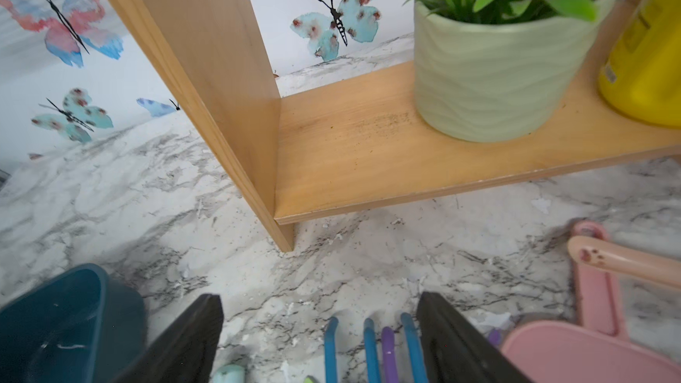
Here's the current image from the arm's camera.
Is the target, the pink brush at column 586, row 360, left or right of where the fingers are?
Right
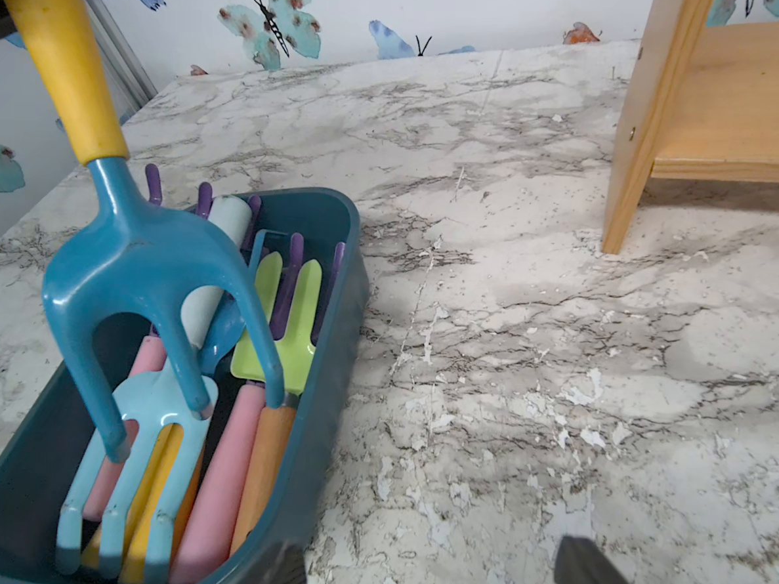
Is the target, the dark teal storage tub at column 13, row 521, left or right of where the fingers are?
Left
